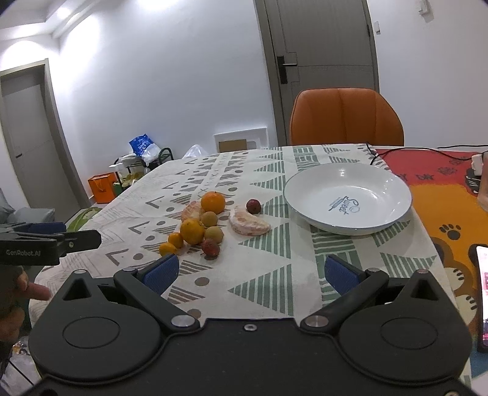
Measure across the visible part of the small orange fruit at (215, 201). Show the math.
Real span ≈ 4.4 cm
Opposite edges: (201, 199), (225, 204)
Span in pixels = √((225 - 201)² + (204 - 199)²) = 25 px
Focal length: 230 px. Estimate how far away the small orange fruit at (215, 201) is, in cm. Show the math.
Depth = focal length · real span / span in pixels = 230 · 4.4 / 25 = 40.5 cm
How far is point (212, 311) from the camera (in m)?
0.222
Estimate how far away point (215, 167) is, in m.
0.599
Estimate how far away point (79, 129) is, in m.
2.062
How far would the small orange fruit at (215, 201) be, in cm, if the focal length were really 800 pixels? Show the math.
Depth = focal length · real span / span in pixels = 800 · 4.4 / 25 = 140.8 cm
